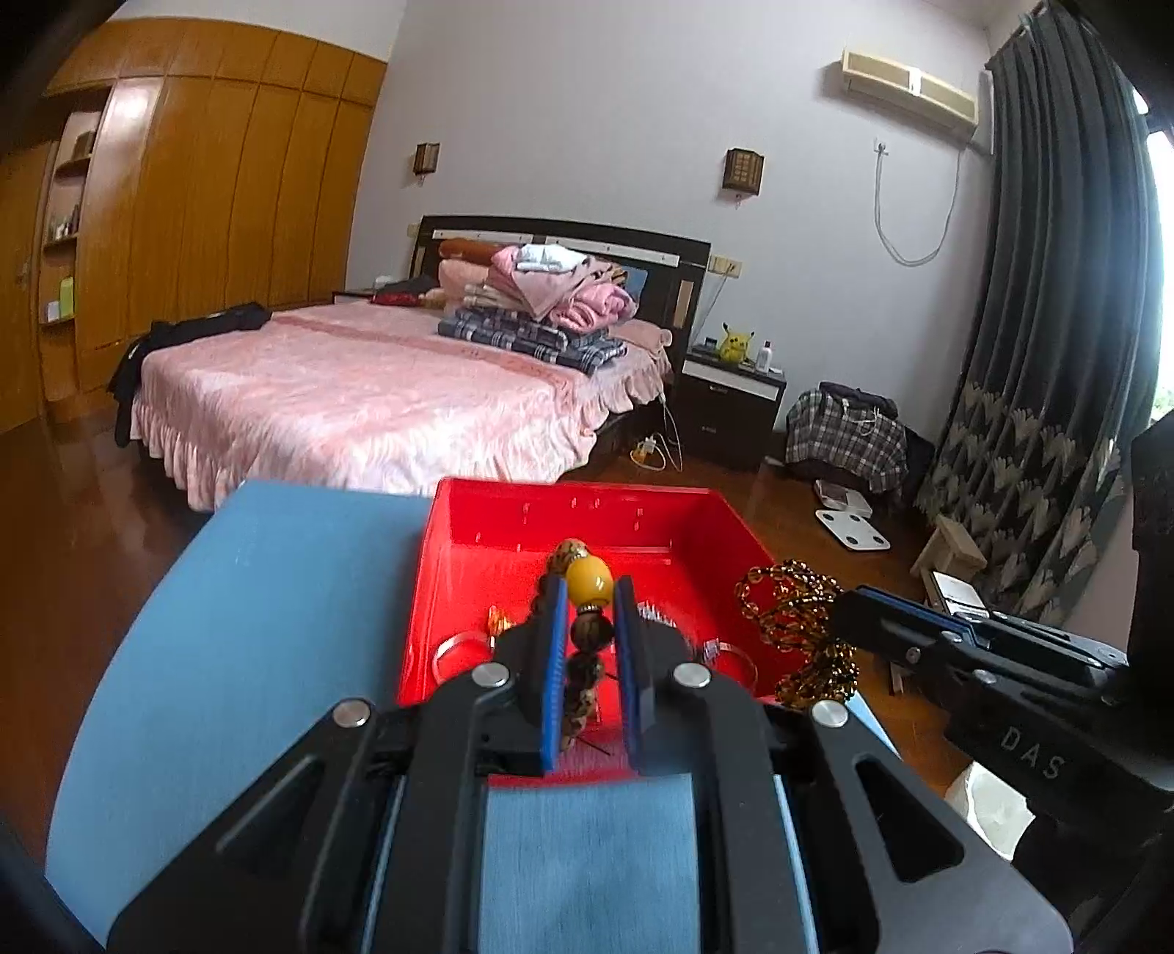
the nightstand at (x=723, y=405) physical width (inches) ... 19.0
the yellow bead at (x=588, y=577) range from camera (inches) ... 4.7
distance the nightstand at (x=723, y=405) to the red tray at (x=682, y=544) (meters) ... 1.656
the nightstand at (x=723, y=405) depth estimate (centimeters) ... 193.8
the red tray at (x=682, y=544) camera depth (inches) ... 16.3
